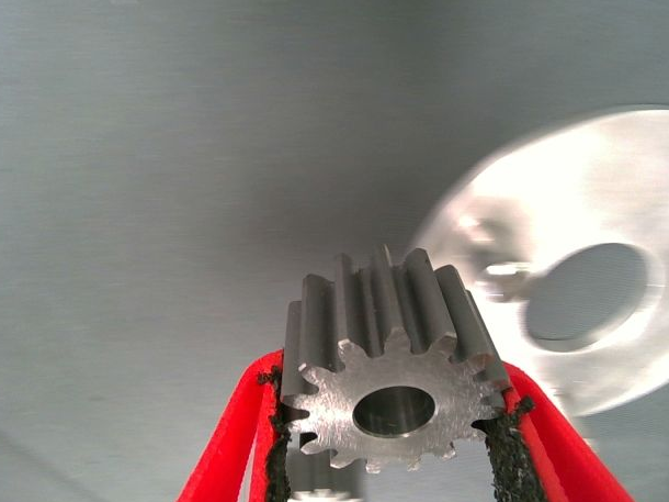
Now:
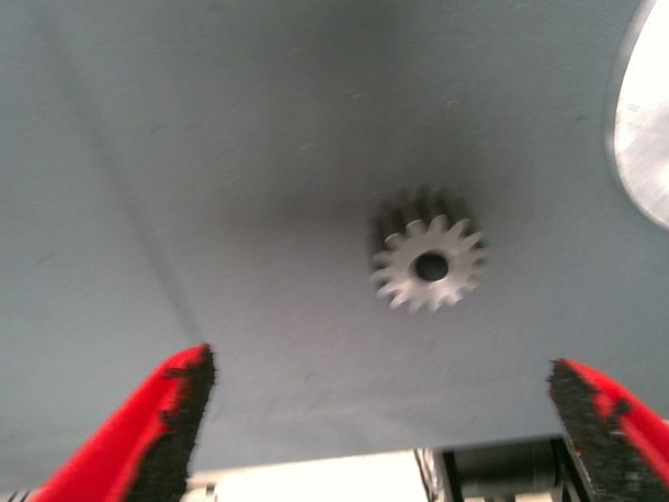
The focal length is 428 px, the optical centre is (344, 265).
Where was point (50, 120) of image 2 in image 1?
[21, 477]
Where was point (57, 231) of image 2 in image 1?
out of view
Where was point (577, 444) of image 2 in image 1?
on the gripper
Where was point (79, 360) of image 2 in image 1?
out of view
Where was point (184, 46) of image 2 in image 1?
[86, 423]
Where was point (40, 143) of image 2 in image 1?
[20, 489]
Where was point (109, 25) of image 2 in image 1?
[33, 427]
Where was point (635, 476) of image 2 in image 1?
on the gripper
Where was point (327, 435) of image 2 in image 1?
out of view
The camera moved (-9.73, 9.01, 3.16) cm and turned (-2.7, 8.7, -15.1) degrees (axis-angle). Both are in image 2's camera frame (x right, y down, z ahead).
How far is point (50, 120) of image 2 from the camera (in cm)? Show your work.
Match in image 1: (21, 477)
Lens distortion: small
Corrected for the turn = (21, 477) rotated by (2.7, -8.7, 15.1) degrees = (-138, 371)
Disparity in y = 371 - 120 = 251 px
Pixels from centre = 371 - 265 = 106 px
Depth = (focal length * move down - pixels from centre * move ahead) / disparity = (428 * 9.01 - 106 * 3.16) / 251 = (3856.28 - 334.96) / 251 = 3521.32 / 251 = 14.0 cm
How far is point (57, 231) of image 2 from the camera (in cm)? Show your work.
Match in image 1: out of view, so can't triangulate
Depth by eye ≈ 16.2 cm
